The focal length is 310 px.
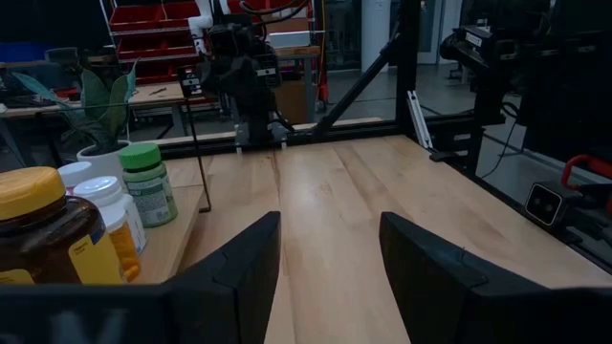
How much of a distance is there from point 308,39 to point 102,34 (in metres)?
3.19

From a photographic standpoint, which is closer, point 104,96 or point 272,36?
point 104,96

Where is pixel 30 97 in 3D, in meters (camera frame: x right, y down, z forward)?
(-2.111, -0.583, 2.322)

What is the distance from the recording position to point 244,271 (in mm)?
64

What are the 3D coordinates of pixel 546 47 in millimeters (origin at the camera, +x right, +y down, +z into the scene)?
(397, -213, 510)

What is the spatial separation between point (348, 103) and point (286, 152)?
201 millimetres

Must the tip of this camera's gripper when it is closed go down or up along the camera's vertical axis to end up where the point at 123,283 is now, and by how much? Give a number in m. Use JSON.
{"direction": "down", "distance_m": 0.065}

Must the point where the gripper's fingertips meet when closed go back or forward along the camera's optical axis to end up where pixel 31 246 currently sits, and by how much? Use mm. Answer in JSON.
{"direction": "forward", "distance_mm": 70}

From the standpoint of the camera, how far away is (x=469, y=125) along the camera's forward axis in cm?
78.2

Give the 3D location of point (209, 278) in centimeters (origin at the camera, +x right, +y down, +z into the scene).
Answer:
(-2.0, 2.1, 6.1)

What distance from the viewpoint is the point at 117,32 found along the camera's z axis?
393.8cm

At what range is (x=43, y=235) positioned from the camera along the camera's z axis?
18.5 cm

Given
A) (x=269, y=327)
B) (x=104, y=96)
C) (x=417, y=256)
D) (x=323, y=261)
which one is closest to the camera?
(x=417, y=256)

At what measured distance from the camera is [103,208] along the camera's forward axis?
0.28 meters

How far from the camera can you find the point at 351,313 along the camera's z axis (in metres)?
0.30

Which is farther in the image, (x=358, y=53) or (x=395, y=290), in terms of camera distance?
(x=358, y=53)

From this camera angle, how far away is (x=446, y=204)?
1.566 feet

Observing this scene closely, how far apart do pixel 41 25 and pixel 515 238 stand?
5.12 metres

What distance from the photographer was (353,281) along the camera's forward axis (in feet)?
1.12

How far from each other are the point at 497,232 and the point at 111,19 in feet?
16.36

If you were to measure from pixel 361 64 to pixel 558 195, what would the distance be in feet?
17.76

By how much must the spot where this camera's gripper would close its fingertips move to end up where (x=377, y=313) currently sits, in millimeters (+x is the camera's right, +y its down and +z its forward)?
(57, 117, 192)

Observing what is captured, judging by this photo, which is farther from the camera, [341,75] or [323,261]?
[341,75]

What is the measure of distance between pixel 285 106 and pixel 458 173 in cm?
233.1

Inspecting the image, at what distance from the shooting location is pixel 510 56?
1.843ft

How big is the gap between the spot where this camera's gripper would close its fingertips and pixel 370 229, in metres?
0.34

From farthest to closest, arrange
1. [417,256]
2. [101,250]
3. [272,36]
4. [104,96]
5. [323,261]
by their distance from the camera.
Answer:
[272,36], [104,96], [323,261], [101,250], [417,256]
